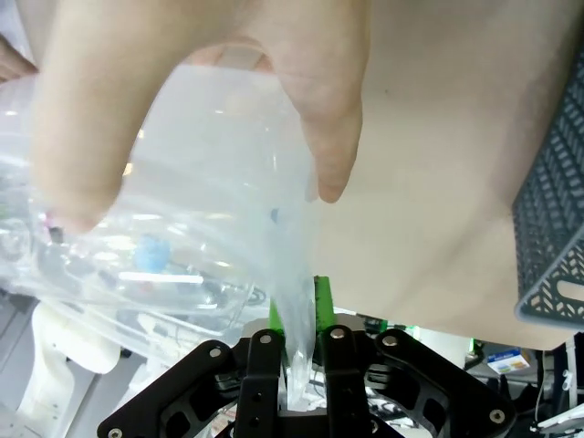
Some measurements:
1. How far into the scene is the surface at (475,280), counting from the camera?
The surface at (475,280) appears at a camera distance of 0.403 m.
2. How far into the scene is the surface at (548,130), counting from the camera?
The surface at (548,130) appears at a camera distance of 0.226 m.
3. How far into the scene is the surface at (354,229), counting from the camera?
The surface at (354,229) appears at a camera distance of 0.402 m.
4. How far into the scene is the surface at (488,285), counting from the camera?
The surface at (488,285) appears at a camera distance of 0.400 m.
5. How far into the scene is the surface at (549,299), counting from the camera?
The surface at (549,299) appears at a camera distance of 0.234 m.
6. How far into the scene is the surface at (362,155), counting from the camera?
The surface at (362,155) appears at a camera distance of 0.321 m.
